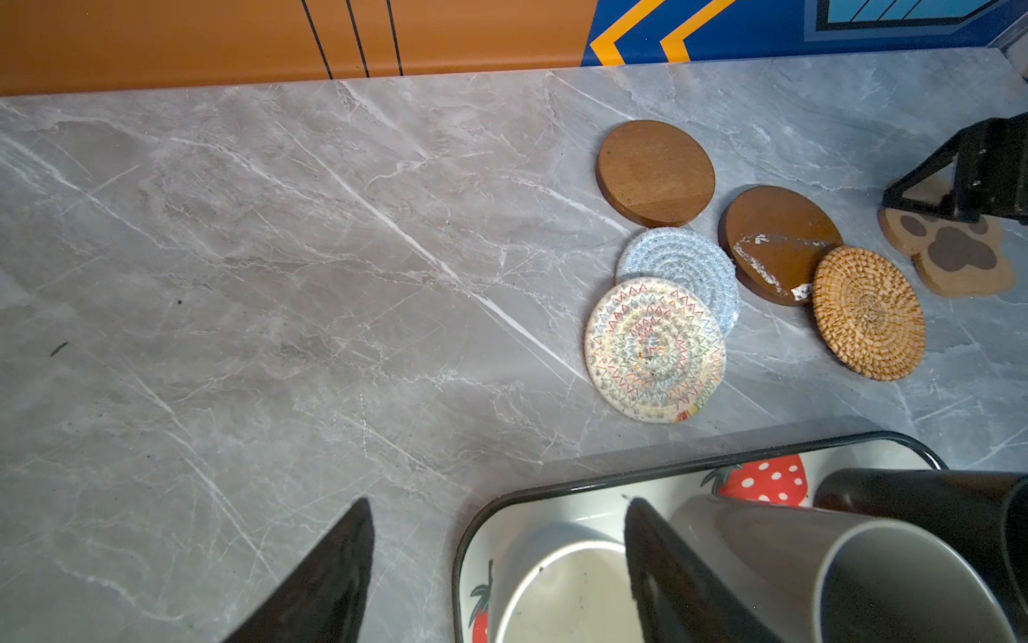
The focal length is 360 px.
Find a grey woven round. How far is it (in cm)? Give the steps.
Location: (676, 255)
Endpoints: (628, 243), (739, 298)
Size in pixels = √((739 - 628)² + (298 - 243)²) = 124 px
Actual size ≈ 10.2 cm
Distance = focal length · actual size / size in pixels = 360 · 10.2 / 124 = 29.6 cm
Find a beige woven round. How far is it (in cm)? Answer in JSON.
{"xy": [869, 313], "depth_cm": 30.1}
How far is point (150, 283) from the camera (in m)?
0.28
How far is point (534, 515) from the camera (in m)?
0.23
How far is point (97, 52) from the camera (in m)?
0.32
